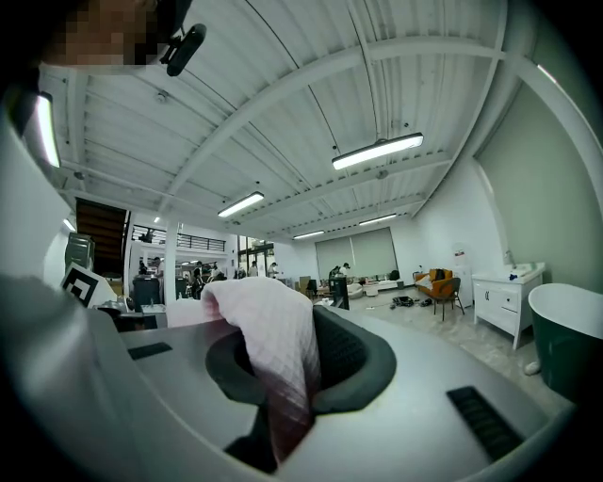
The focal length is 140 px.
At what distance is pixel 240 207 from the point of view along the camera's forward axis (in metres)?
2.558

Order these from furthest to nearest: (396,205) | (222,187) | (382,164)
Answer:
(396,205) → (222,187) → (382,164)

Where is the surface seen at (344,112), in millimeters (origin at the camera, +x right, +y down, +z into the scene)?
(476, -1401, 1295)

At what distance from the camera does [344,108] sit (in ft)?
4.104

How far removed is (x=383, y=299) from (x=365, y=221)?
2575 millimetres

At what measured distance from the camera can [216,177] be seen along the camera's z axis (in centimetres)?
213.5

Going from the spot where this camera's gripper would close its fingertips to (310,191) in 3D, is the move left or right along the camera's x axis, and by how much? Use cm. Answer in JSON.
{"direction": "right", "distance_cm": 16.9}

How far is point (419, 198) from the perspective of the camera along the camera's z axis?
331.6 cm

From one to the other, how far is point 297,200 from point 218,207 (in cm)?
194.5

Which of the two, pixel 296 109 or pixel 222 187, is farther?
pixel 222 187

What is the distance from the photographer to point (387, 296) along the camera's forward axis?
4209mm

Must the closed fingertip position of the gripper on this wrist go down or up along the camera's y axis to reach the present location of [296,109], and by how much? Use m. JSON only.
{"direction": "up", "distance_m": 1.415}

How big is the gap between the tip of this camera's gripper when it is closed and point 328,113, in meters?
1.900

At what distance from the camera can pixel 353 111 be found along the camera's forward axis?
127.9 cm

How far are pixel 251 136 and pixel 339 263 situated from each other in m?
5.104

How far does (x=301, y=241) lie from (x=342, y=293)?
3295mm

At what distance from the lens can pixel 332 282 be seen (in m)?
3.088

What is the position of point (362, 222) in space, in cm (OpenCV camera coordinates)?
(195.6, -41.4, 446.5)

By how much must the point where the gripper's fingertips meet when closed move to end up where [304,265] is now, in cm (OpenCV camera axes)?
(9.7, 119.7, 560.9)

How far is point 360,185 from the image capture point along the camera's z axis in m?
2.905

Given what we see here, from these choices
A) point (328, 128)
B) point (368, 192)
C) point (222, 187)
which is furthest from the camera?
point (368, 192)

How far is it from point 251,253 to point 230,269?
1.122 m

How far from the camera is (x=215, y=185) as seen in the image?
7.722 feet

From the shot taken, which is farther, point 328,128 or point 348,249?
point 348,249

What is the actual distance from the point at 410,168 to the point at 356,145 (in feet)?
3.667

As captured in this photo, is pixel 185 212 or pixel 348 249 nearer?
pixel 185 212

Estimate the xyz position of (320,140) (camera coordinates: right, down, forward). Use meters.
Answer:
(0.245, -1.272, 1.707)
